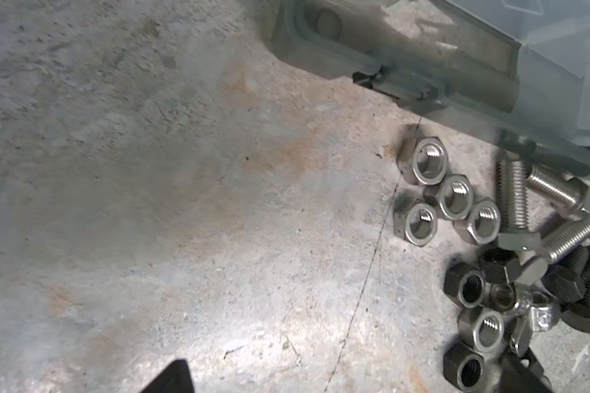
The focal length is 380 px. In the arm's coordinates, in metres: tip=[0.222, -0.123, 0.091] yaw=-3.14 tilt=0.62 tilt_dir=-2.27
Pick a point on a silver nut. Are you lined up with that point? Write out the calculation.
Silver nut: at (423, 156)
Going straight down, the gripper lands at: (261, 279)
Offset right in the picture ≈ 0.087 m
Offset up in the picture ≈ 0.053 m
Picture right, in the arm's axes = (cos(yaw), sin(yaw)) = (cos(-3.14), sin(-3.14)) = (-1.000, -0.002)
Picture up, in the arm's axes = (-sin(yaw), cos(yaw)) = (0.002, -1.000)
Move = offset right × picture right + offset up × picture up = 0.087 × (-1.000, -0.002) + 0.053 × (0.002, -1.000) = (-0.087, -0.053) m
Goal = tip + move = (0.222, -0.123) + (-0.087, -0.053) = (0.135, -0.176) m
Distance to move = √((-0.087)² + (-0.053)²) = 0.102 m
Lined up (within 0.02 m)? 0.102 ≥ 0.02, so no
